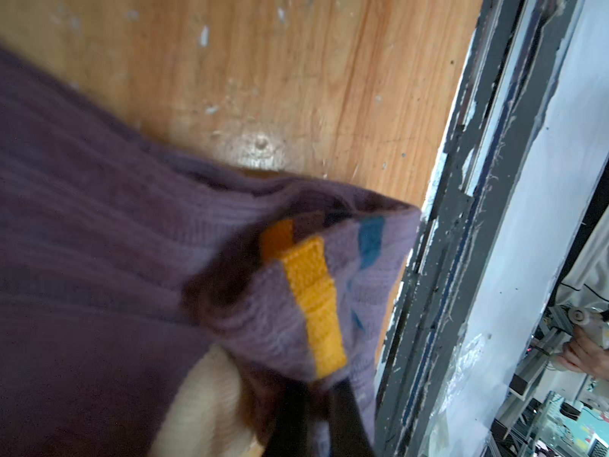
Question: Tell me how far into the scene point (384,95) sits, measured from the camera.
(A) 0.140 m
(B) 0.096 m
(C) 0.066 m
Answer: B

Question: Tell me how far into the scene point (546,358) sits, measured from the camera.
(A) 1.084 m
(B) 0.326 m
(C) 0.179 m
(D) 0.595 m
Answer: D

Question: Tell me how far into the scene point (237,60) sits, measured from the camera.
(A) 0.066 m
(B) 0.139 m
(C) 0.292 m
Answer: A

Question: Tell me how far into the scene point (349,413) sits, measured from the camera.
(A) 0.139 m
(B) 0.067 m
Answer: B

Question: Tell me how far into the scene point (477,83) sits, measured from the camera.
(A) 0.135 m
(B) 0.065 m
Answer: A

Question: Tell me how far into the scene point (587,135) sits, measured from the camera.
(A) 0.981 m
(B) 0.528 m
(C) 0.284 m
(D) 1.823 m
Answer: C

